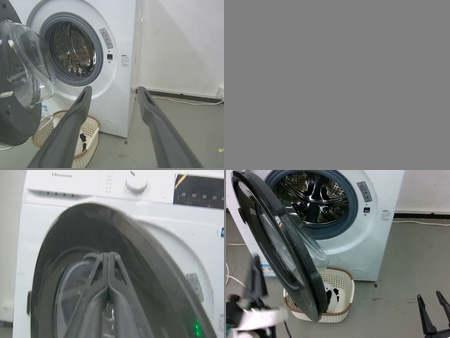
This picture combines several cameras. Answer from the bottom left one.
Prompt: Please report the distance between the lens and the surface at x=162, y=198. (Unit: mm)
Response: ~444 mm

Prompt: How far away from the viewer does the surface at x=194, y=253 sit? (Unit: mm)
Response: ~444 mm

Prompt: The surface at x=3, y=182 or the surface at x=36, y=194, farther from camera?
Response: The surface at x=3, y=182

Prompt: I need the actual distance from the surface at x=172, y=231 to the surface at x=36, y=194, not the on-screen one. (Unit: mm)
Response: ~376 mm

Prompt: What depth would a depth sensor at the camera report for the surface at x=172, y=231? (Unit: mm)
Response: ~445 mm

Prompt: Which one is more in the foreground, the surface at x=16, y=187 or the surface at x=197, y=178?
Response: The surface at x=197, y=178

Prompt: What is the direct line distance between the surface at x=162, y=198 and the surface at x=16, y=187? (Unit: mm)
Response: ~949 mm

